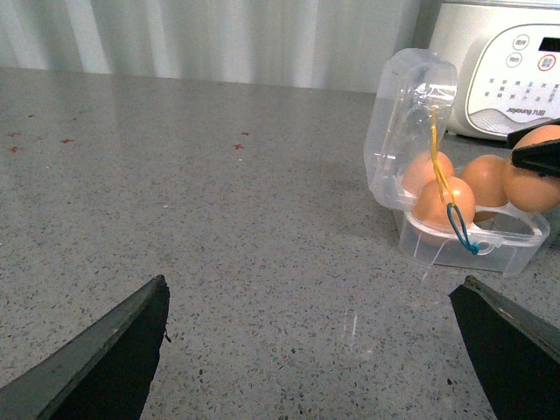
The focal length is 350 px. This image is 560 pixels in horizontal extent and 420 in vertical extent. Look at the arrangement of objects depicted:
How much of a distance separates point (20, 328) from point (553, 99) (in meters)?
0.586

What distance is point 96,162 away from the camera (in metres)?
0.378

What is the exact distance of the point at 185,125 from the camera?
0.493m

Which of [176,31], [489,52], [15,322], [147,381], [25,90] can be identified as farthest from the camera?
[176,31]

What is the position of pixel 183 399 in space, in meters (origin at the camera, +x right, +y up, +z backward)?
(-0.047, -0.089, -0.168)

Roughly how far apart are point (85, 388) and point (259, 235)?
0.718 feet

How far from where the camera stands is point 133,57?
71.8 cm

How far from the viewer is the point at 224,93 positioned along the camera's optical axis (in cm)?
65.8

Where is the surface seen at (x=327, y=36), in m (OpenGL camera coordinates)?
(0.094, 0.350, -0.678)

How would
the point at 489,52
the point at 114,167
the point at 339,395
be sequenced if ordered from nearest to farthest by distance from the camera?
the point at 339,395 < the point at 114,167 < the point at 489,52

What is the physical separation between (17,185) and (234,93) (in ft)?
1.388

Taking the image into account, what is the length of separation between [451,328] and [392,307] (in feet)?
0.120

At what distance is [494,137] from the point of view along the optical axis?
0.476 meters

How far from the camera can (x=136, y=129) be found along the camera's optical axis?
46.8 cm

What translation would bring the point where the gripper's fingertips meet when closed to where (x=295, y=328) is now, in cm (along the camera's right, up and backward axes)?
(0.1, -4.6, -10.5)

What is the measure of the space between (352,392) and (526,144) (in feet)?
0.654

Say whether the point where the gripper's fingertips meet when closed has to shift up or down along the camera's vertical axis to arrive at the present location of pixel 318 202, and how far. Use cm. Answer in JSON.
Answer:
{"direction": "up", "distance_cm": 3.4}

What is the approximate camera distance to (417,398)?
0.174m

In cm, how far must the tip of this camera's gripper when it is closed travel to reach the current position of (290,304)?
12.6

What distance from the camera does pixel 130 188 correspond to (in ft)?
1.097

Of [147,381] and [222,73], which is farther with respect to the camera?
[222,73]

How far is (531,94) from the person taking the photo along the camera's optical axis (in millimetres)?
436

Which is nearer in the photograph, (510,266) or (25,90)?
(510,266)

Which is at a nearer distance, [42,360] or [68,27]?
[42,360]

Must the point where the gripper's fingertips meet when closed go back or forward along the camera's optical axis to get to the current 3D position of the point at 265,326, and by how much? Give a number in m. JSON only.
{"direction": "forward", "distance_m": 0.105}

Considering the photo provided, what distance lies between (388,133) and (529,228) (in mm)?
142

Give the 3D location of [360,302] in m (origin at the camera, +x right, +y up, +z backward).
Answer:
(0.053, -0.056, -0.227)
